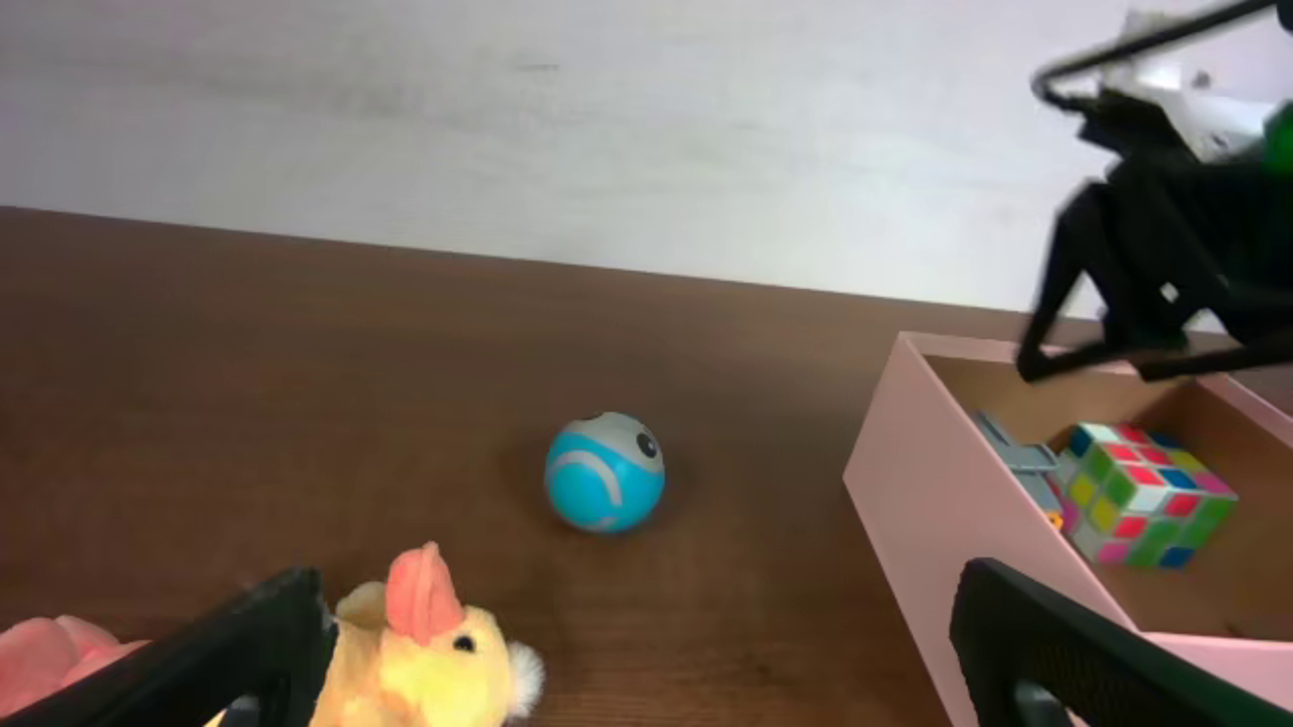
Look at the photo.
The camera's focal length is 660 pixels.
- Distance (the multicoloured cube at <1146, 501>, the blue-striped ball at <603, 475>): 281mm
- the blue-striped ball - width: 55mm
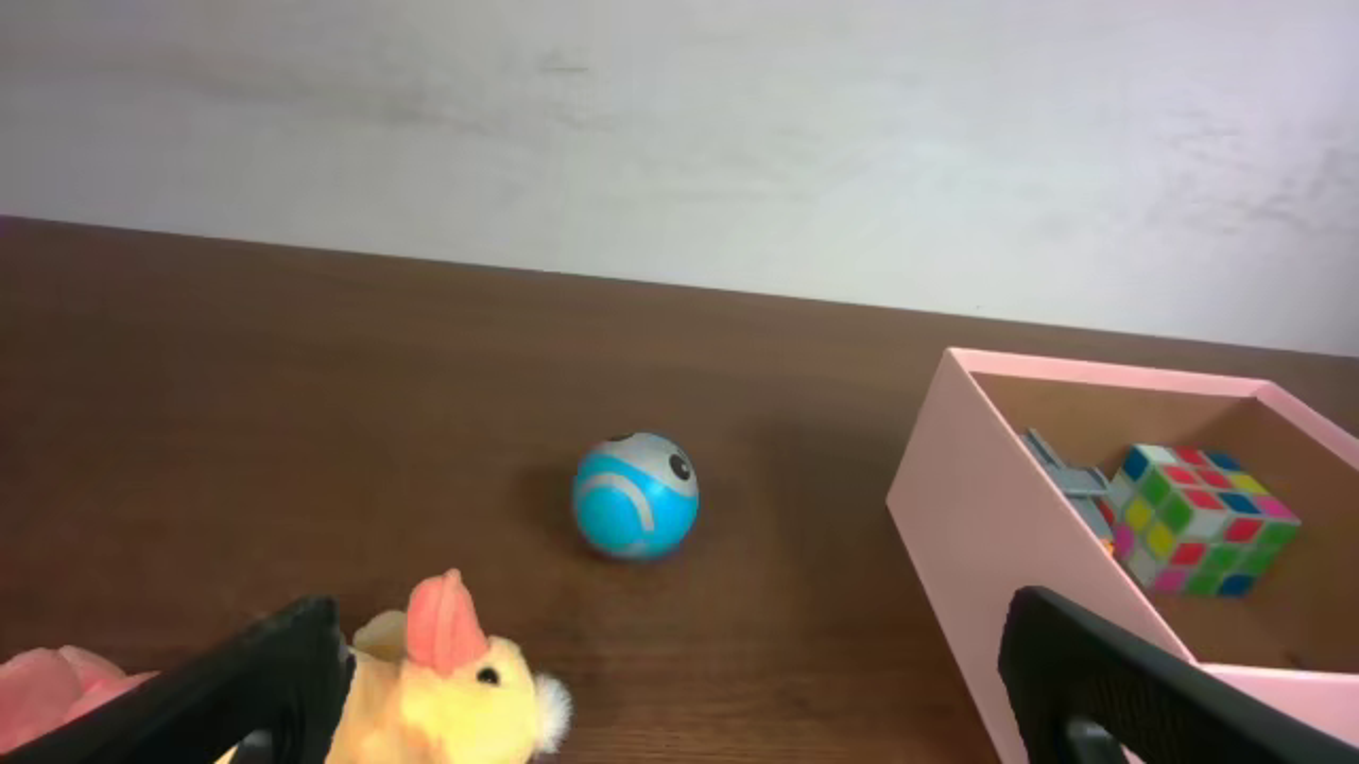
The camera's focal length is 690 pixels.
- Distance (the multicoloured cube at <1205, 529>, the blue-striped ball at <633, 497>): 282mm
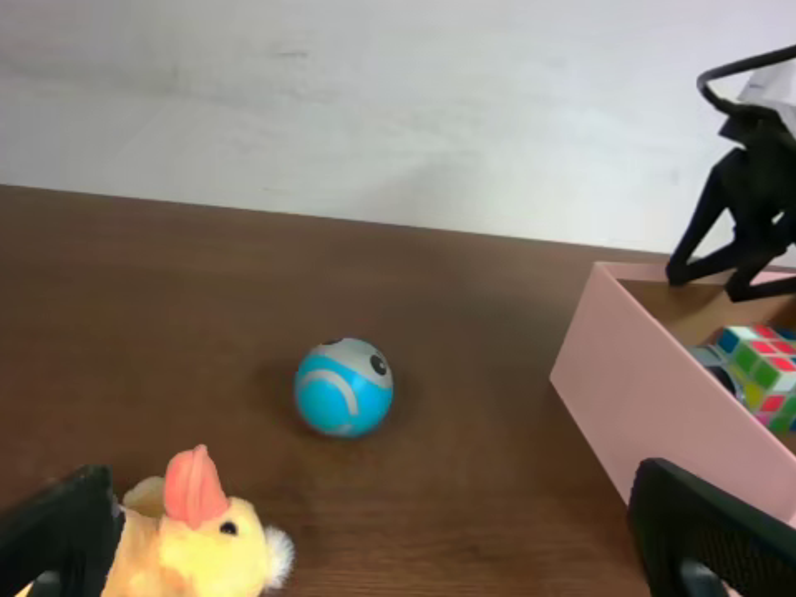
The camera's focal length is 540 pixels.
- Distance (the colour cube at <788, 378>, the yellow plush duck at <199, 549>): 381mm
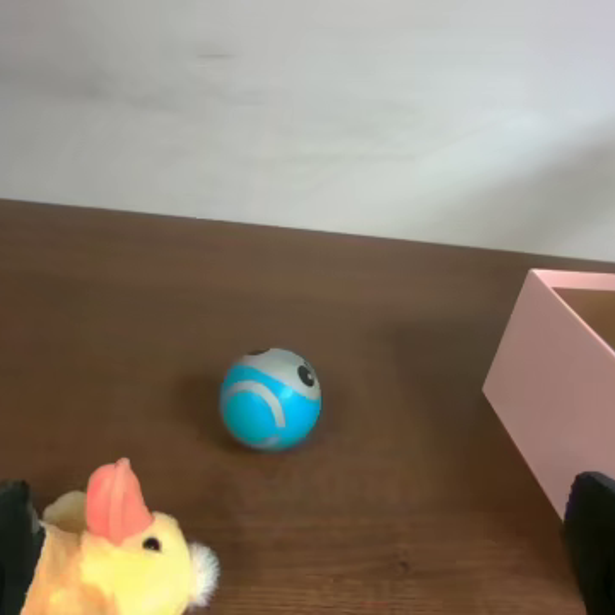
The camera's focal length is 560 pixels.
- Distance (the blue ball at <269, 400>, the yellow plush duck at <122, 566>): 113mm
